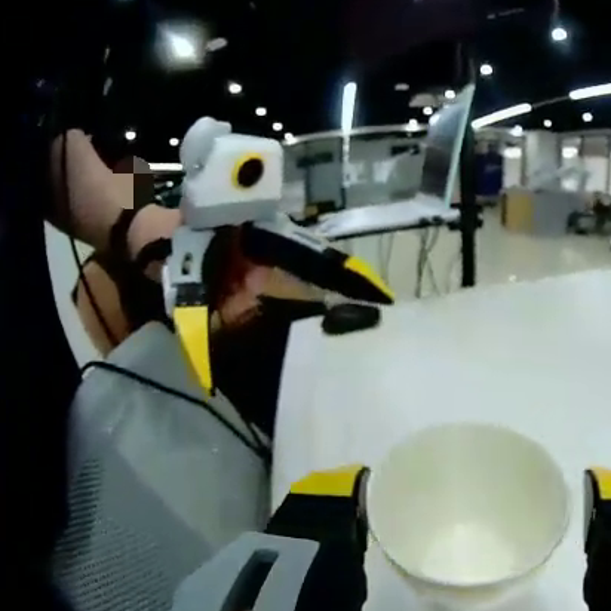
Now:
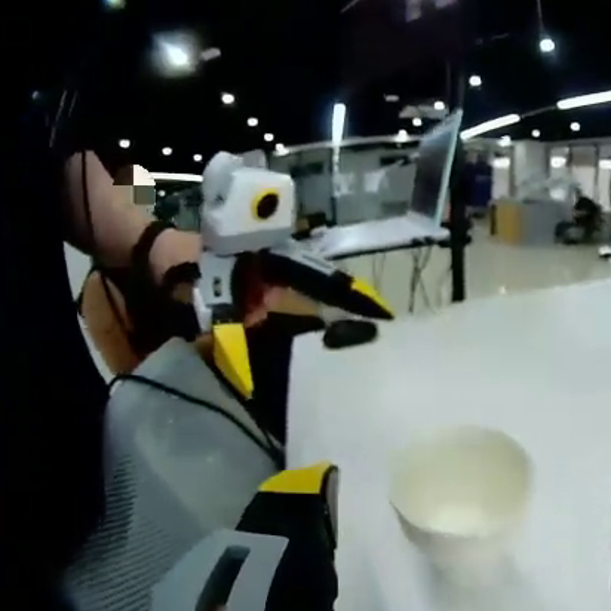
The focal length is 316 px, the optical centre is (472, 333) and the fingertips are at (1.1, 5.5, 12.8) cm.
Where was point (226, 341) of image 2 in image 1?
[182, 323]
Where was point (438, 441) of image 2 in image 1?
[439, 438]
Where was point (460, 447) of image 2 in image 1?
[464, 445]
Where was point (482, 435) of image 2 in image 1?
[489, 432]
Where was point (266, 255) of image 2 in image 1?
[249, 229]
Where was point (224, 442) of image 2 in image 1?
[202, 435]
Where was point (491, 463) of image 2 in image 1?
[500, 465]
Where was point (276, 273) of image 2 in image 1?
[261, 250]
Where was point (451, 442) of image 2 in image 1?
[454, 440]
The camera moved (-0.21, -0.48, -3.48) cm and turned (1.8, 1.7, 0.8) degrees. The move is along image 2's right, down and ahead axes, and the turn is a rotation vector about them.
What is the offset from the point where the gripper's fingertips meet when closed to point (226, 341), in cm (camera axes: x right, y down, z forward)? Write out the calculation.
Match in image 1: (182, 323)
Lens distortion: too large to triangulate
Depth ≈ 15.0 cm
Right of the camera ≈ -15.1 cm
Down from the camera ≈ 0.5 cm
Offset = (right, down, depth) − fingertips = (-15.1, 0.5, 15.0) − (1.1, 5.5, 12.8) = (-16.2, -5.0, 2.2) cm
Between the fingers? no
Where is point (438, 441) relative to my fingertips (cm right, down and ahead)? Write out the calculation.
Match in image 1: (439, 438)
Lens distortion: small
Corrected for the turn = (439, 438) rotated by (-1.8, -1.7, -0.8) degrees = (431, 450)
Shift in y = 450 − 441 = 9 px, too small to triangulate
Depth ≈ 17.3 cm
Right of the camera ≈ -2.0 cm
Down from the camera ≈ 6.2 cm
Offset = (right, down, depth) − fingertips = (-2.0, 6.2, 17.3) − (1.1, 5.5, 12.8) = (-3.1, 0.7, 4.5) cm
Between the fingers? no
